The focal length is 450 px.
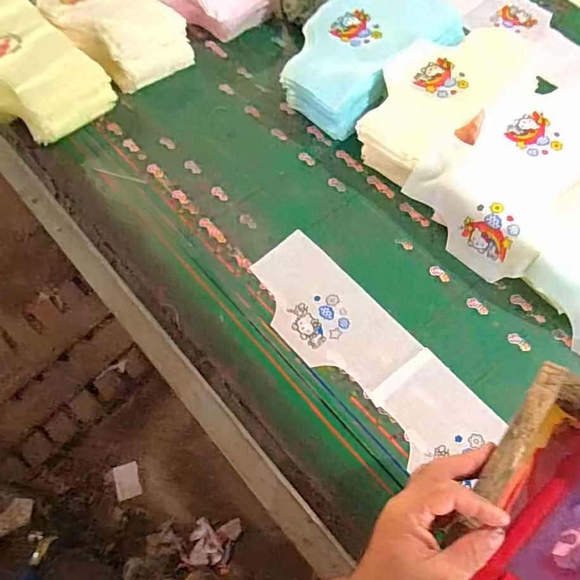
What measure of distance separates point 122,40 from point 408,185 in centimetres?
55.3

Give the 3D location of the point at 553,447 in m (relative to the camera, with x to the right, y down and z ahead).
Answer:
(0.244, 0.145, 0.368)

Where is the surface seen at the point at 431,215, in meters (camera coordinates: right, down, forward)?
(0.224, -0.112, 0.698)

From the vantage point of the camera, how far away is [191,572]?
1.217 meters

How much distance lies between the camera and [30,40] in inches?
35.08

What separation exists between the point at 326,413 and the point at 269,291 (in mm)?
201

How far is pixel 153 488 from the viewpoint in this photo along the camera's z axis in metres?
1.387

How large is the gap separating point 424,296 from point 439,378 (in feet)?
0.424

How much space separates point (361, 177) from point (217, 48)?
0.405m

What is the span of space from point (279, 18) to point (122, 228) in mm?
535

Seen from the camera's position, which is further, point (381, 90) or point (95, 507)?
point (95, 507)

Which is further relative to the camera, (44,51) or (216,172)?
(44,51)

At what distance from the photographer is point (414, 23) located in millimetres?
823

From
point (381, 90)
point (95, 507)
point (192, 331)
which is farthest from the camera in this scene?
point (95, 507)

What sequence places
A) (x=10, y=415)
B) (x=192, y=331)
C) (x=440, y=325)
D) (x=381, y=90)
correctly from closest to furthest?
(x=440, y=325) < (x=192, y=331) < (x=381, y=90) < (x=10, y=415)

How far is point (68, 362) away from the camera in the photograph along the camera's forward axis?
1567 millimetres

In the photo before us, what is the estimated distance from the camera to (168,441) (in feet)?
4.719

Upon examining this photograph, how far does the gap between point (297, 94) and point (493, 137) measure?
0.326m

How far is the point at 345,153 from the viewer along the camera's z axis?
2.563 feet

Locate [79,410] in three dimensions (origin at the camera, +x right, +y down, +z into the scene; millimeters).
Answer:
(-657, 397, 1495)

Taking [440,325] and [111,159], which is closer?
[440,325]

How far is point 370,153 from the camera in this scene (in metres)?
0.733

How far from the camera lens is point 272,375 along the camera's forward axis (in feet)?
1.979
